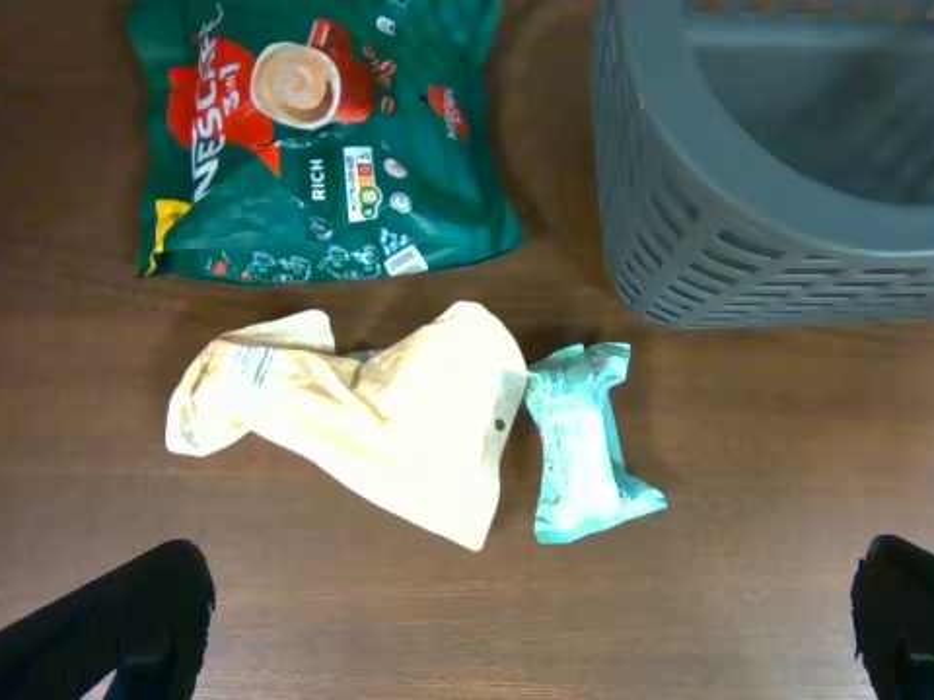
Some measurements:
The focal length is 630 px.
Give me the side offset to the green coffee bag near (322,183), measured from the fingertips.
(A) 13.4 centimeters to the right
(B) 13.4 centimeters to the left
B

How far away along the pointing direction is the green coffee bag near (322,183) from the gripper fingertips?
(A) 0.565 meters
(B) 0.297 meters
B

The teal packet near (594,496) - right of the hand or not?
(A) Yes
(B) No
A

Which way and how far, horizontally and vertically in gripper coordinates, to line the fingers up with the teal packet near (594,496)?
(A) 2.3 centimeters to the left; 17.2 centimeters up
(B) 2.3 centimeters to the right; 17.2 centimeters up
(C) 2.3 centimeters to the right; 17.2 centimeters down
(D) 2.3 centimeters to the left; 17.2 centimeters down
C

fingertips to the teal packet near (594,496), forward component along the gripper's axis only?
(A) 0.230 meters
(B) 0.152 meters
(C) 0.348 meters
A

